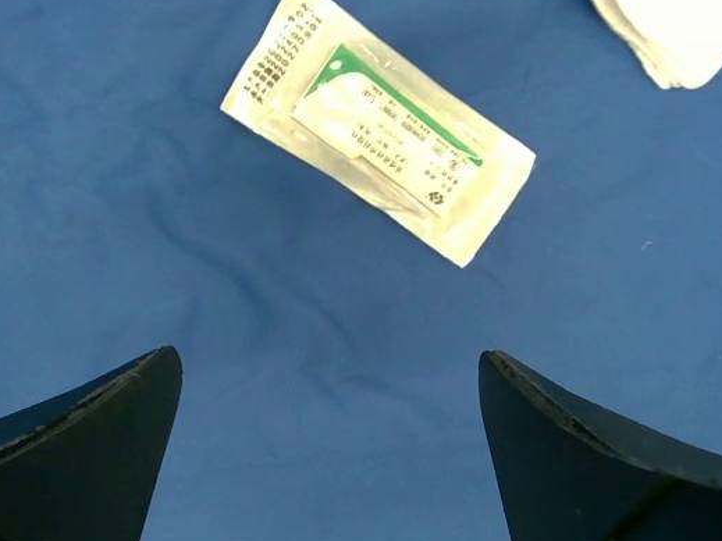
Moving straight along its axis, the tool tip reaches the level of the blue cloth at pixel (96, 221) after ten centimetres.
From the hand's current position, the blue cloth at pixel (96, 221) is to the left.
